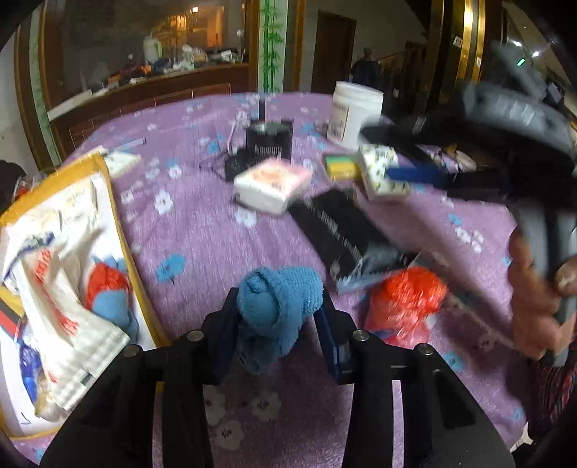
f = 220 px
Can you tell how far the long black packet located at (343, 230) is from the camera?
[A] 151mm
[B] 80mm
[A]
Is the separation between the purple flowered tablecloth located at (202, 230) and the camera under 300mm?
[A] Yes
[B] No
[A]
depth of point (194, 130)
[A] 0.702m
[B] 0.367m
[B]
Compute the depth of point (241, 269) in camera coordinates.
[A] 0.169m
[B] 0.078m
[A]
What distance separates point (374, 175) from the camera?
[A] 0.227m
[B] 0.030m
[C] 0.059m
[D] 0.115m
[A]
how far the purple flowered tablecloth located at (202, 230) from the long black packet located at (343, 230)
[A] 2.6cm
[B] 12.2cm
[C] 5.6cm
[B]
